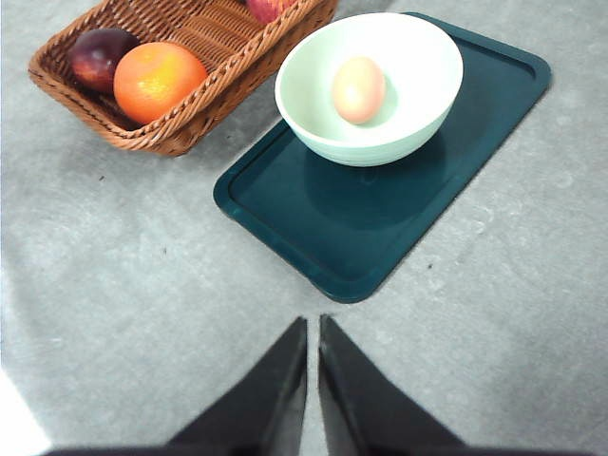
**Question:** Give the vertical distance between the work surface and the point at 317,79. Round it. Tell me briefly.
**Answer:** The point at 317,79 is 4 centimeters above the work surface.

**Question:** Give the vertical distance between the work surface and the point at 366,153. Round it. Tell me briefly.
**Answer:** The point at 366,153 is 5 centimeters above the work surface.

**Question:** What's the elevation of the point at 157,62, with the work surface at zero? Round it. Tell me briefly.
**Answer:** Relative to the work surface, the height of the point at 157,62 is 7 centimeters.

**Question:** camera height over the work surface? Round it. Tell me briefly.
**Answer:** The lens's height over the work surface is 28 centimeters.

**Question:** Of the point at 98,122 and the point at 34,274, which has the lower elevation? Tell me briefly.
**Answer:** Of the point at 98,122 and the point at 34,274, the point at 34,274 is lower.

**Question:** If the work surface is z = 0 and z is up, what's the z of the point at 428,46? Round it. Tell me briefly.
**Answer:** Relative to the work surface, the height of the point at 428,46 is 5 centimeters.

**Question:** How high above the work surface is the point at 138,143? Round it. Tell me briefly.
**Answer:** Measured up from the work surface, the point at 138,143 is at 6 centimeters.

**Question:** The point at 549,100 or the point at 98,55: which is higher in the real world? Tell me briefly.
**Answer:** Of the point at 549,100 and the point at 98,55, the point at 98,55 is higher.

